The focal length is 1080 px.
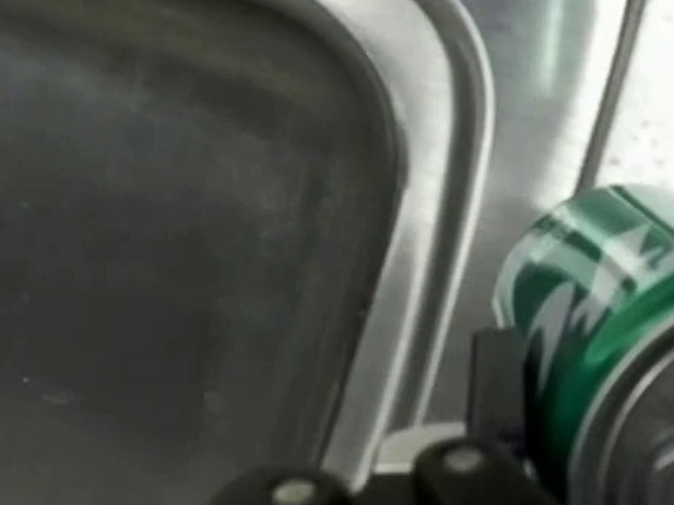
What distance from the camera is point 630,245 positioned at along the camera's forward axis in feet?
0.54

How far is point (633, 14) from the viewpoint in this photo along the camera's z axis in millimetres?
281

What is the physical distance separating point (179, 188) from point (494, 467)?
324 mm

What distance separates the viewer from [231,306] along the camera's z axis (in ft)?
1.44

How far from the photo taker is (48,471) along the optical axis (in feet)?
1.51

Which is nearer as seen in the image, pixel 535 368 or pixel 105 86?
pixel 535 368

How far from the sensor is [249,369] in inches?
17.44

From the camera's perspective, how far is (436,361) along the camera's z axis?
0.30m

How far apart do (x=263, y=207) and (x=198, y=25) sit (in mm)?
72

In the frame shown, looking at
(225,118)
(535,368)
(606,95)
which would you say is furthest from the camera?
(225,118)

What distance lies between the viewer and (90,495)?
46.1 cm

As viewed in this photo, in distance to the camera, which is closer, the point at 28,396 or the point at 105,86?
the point at 105,86

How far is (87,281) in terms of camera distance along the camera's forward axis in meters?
0.44

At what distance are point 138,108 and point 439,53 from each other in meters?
0.17

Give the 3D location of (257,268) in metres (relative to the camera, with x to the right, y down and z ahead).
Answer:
(-0.030, 0.006, 0.434)

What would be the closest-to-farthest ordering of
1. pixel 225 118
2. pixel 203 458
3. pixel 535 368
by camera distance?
pixel 535 368
pixel 225 118
pixel 203 458

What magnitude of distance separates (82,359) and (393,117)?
0.21 m

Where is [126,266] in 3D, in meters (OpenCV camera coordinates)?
(-0.080, 0.006, 0.439)

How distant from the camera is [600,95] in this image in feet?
0.94

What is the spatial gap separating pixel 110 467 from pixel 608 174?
0.845ft

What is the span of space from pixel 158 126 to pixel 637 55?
8.01 inches

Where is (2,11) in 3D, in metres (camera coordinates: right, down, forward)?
(-0.119, -0.088, 0.421)

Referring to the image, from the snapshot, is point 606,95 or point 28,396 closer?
point 606,95
